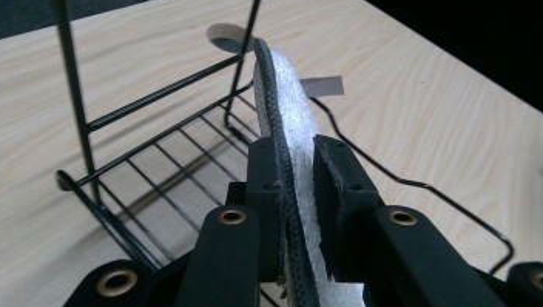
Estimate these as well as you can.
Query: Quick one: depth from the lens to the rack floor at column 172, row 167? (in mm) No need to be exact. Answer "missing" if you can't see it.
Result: 218 millimetres
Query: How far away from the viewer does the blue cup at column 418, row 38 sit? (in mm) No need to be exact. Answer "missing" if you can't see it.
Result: missing
